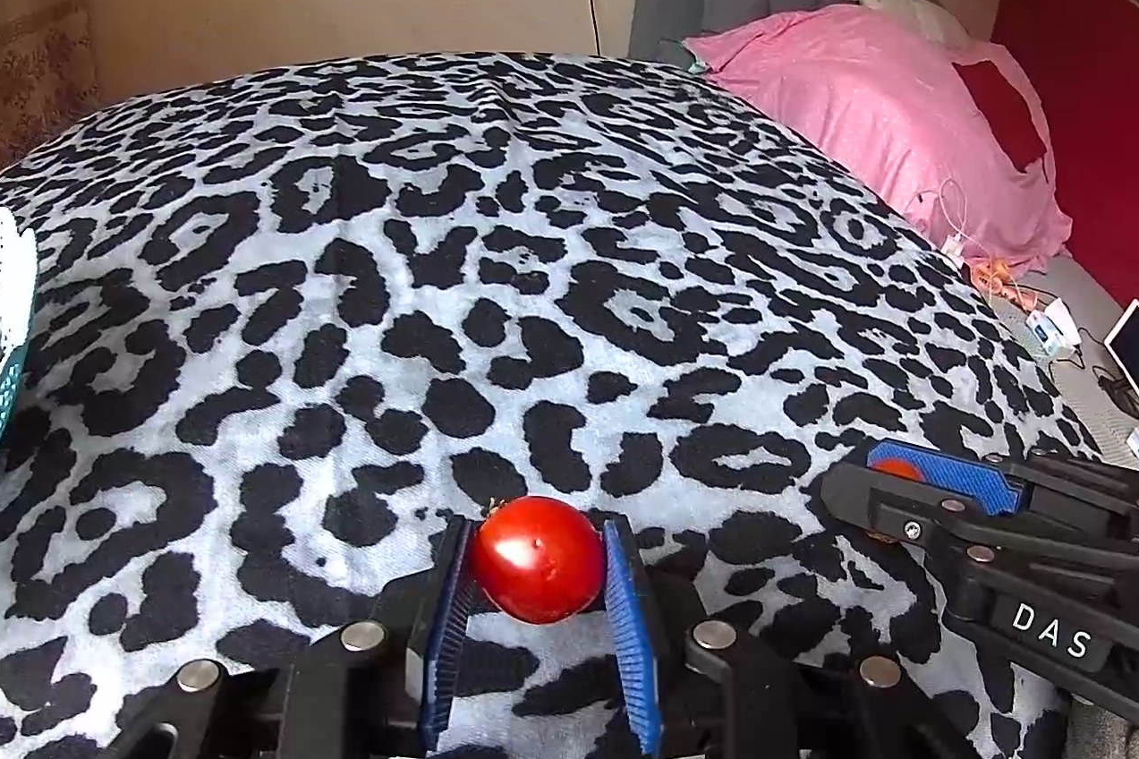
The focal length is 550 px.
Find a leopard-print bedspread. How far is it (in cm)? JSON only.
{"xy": [451, 275], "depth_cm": 23.7}
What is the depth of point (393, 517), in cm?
15.7
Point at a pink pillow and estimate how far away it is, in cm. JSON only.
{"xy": [880, 105], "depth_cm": 90.6}
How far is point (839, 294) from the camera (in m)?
0.27
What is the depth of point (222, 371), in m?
0.18
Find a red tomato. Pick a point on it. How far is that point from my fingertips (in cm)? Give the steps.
Where the fingertips would meet: at (533, 539), depth ≈ 13.1 cm
Red tomato: at (538, 558), depth ≈ 10.7 cm
Forward = object depth − fingertip depth = 10.7 − 13.1 = -2.4 cm
Right of the fingertips ≈ 0.1 cm
Down from the fingertips ≈ -0.2 cm
Total distance = √(forward² + right² + down²) = √((-2.4)² + 0.1² + (-0.2)²) = 2.4 cm
